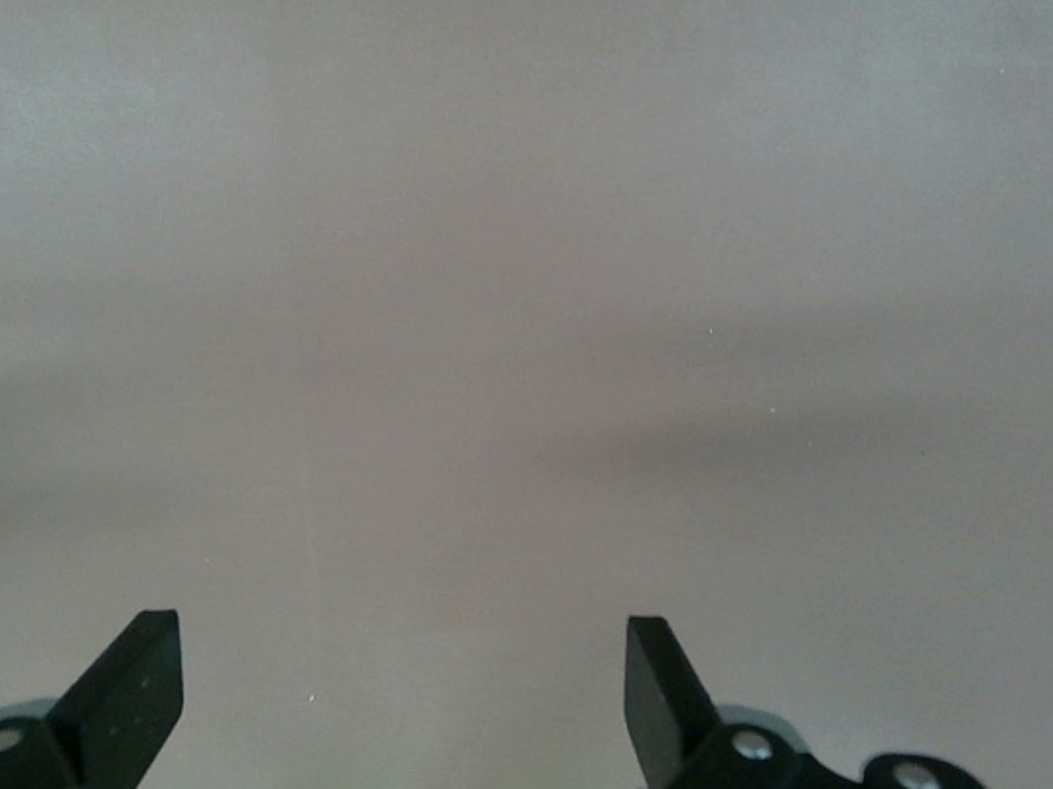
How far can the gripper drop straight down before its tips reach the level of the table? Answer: about 39.4 centimetres
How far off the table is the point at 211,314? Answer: about 0.0 centimetres
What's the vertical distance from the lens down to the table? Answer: about 54.2 centimetres
